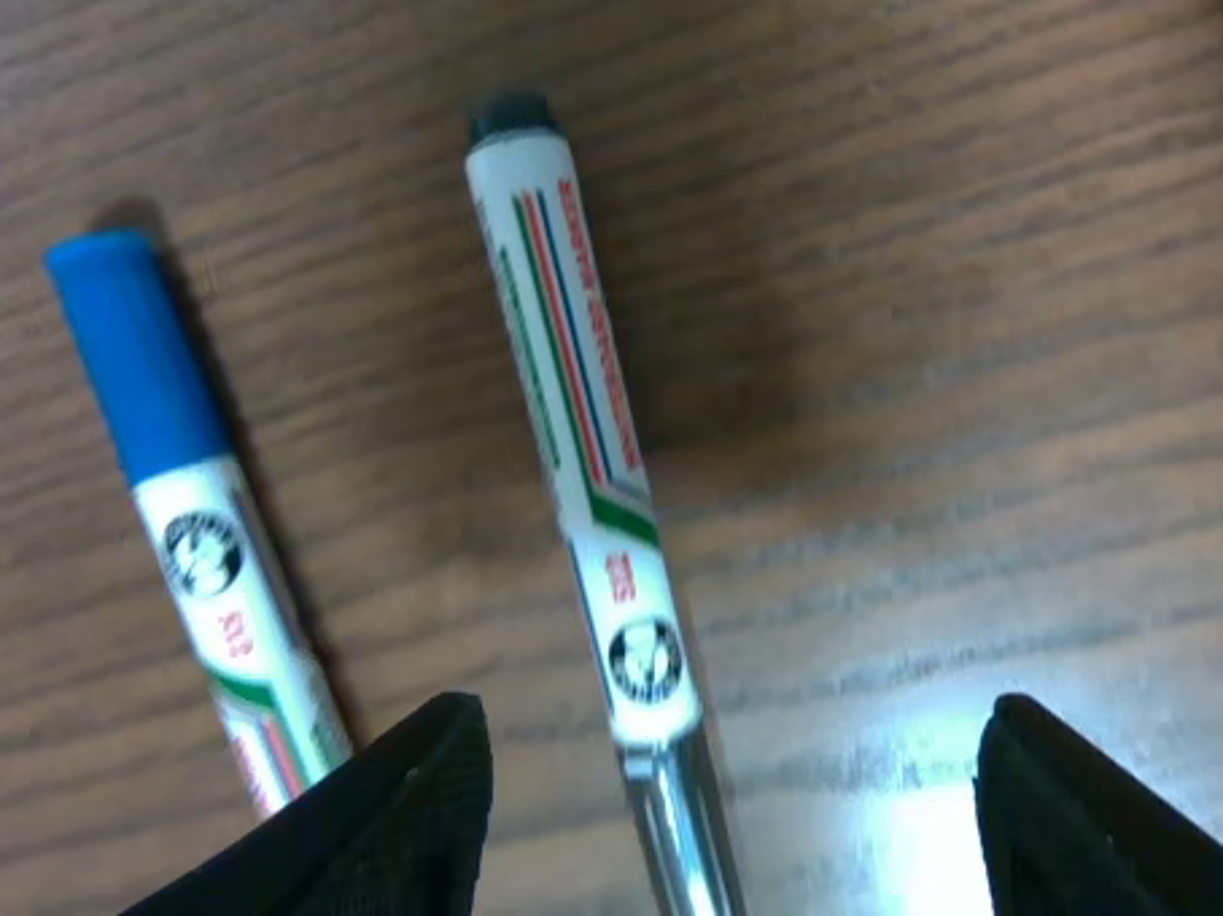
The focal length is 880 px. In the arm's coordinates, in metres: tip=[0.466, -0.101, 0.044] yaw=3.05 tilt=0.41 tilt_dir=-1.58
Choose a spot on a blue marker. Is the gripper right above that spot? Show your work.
Blue marker: at (141, 365)
Spot straight below the gripper: (730, 619)
Offset right in the picture ~ -0.091 m
Offset up in the picture ~ 0.041 m
Picture right, in the arm's axes = (cos(yaw), sin(yaw)) = (cos(3.05), sin(3.05)) = (-0.996, 0.091)
Picture up, in the arm's axes = (-sin(yaw), cos(yaw)) = (-0.091, -0.996)
Move = offset right * picture right + offset up * picture up = -0.091 * (-0.996, 0.091) + 0.041 * (-0.091, -0.996) = (0.087, -0.049) m
Target = tip + move = (0.466, -0.101) + (0.087, -0.049) = (0.553, -0.150) m
Length of the move = sqrt(0.087**2 + (-0.049)**2) = 0.100 m
Lined up (within 0.02 m)? 0.100 >= 0.02, so no
